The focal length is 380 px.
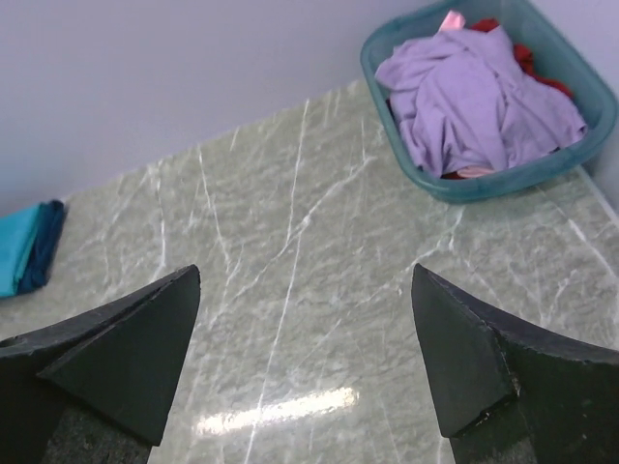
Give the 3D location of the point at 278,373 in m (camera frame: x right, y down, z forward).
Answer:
(-0.050, 0.184, 0.487)

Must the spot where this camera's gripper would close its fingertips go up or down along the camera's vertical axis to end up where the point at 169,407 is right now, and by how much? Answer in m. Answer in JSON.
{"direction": "down", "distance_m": 0.039}

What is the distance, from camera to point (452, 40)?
0.571m

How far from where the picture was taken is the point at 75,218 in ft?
2.594

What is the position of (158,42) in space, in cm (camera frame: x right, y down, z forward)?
(-25.2, -29.8, 59.6)

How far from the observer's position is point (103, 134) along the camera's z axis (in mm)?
724

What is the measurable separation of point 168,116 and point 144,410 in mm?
705

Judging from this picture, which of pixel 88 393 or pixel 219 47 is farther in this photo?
pixel 219 47

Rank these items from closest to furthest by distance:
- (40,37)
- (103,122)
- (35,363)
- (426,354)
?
(35,363) < (426,354) < (40,37) < (103,122)

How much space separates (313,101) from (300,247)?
1.023 feet

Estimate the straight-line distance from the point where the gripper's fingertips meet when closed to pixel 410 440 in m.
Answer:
0.343

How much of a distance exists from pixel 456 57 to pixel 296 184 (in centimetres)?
30.2

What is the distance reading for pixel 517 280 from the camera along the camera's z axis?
1.457 feet

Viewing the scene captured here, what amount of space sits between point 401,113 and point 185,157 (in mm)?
451

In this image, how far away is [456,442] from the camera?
0.101 meters

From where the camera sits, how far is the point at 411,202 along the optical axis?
0.543 meters

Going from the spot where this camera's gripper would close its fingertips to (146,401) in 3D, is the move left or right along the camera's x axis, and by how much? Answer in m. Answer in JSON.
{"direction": "left", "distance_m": 0.042}

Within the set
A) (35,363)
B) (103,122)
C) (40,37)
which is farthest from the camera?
(103,122)

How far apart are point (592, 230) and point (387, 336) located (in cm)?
27.2

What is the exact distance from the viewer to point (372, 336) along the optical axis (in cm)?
46.9

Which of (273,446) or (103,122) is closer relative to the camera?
(273,446)

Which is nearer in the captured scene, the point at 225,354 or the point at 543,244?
the point at 543,244

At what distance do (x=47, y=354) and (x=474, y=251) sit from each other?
0.479 meters

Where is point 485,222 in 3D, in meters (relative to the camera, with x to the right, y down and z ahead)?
(0.218, -0.010, 0.491)

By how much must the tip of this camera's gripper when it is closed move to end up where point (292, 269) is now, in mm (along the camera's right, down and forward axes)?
(-31, 38, 406)

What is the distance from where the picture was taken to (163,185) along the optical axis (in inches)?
29.43

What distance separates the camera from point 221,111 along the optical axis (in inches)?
28.52
